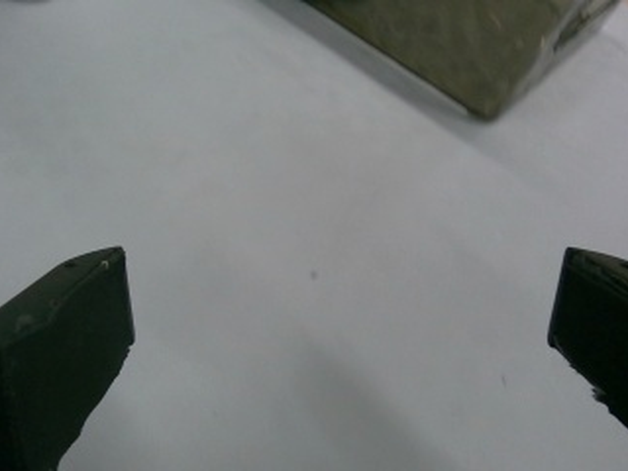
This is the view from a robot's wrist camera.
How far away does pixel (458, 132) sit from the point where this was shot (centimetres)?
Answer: 22.9 centimetres
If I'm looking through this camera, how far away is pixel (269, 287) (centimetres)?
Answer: 17.3 centimetres
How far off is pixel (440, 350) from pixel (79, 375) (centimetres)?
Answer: 13.4 centimetres
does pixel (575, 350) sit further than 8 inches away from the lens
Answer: No
